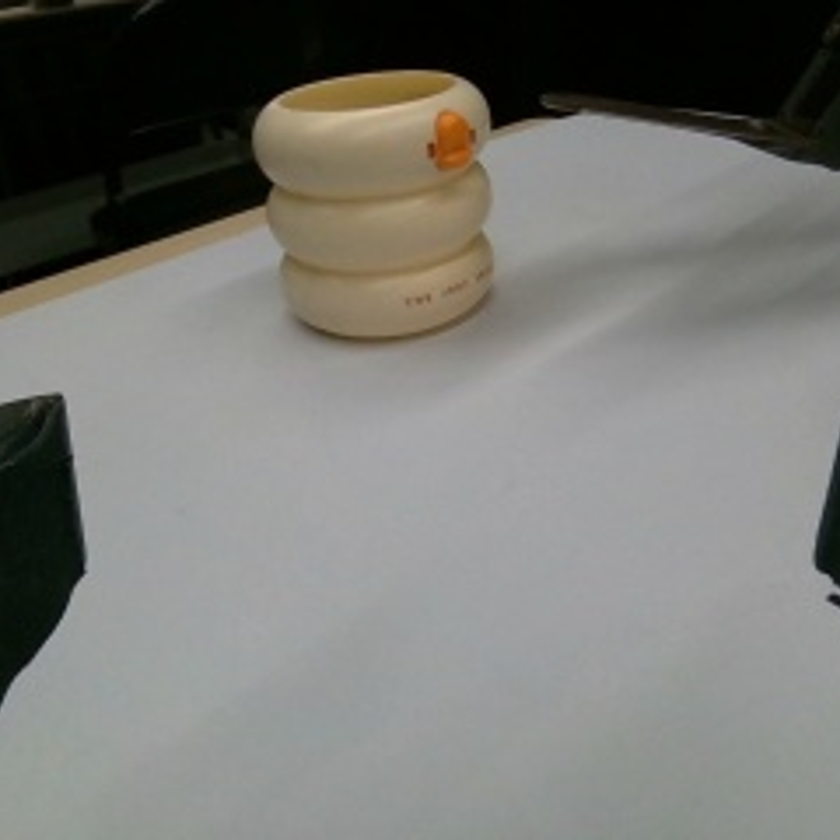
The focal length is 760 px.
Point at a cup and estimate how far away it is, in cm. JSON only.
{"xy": [365, 141], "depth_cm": 29.5}
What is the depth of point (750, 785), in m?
0.163
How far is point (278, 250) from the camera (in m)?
0.464
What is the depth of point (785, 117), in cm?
32.7
